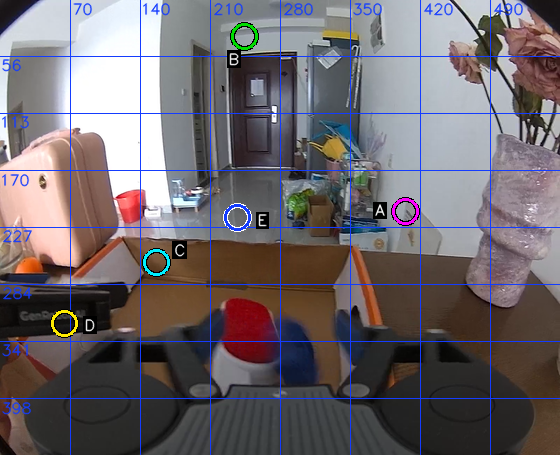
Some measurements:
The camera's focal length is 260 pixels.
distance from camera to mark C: 0.35 meters.
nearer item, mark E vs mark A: Mark A.
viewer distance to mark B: 3.25 meters.
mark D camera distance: 0.09 meters.
